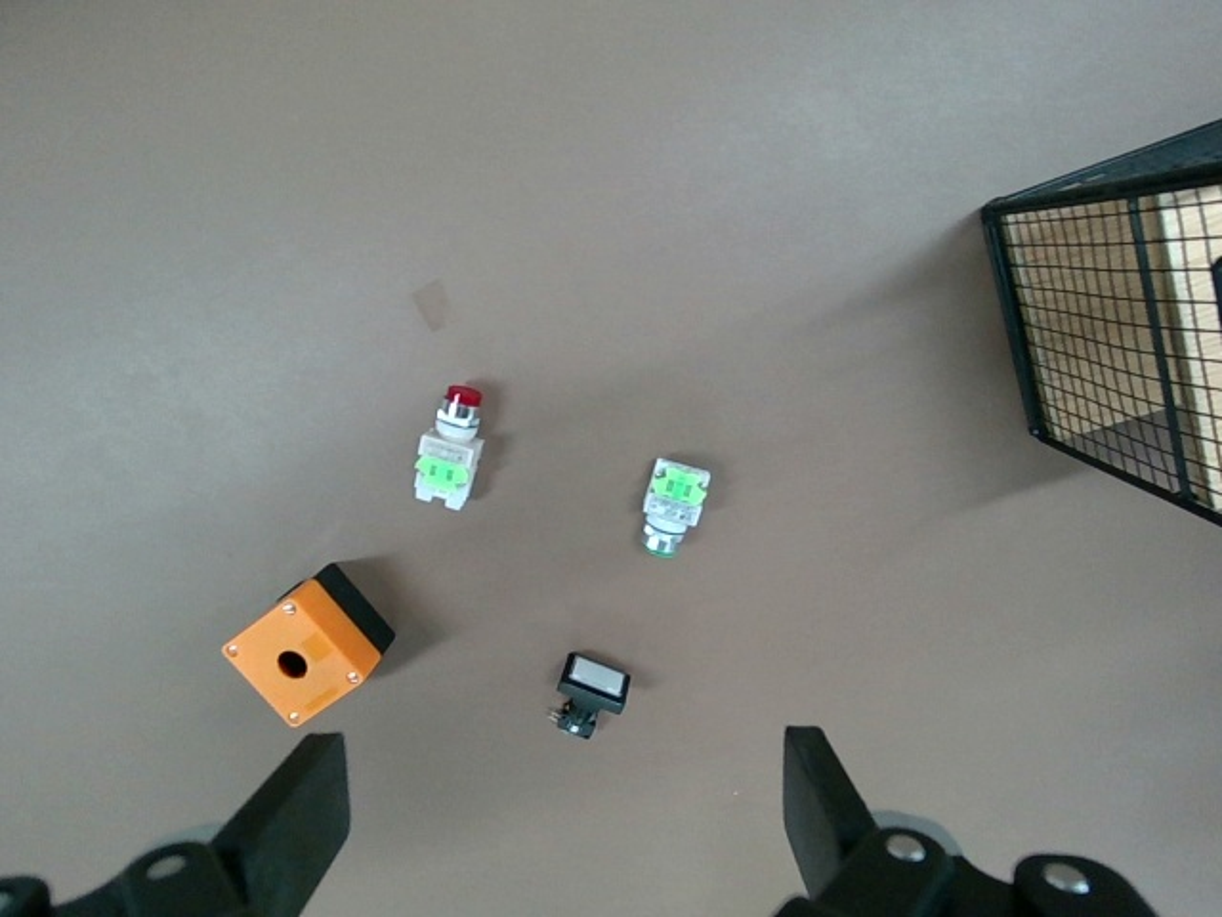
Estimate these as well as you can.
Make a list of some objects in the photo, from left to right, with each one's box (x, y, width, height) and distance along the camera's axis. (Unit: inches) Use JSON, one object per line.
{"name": "orange box", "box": [223, 564, 172, 164], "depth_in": 19.7}
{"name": "black wire mesh basket", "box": [981, 120, 241, 403], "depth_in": 13.7}

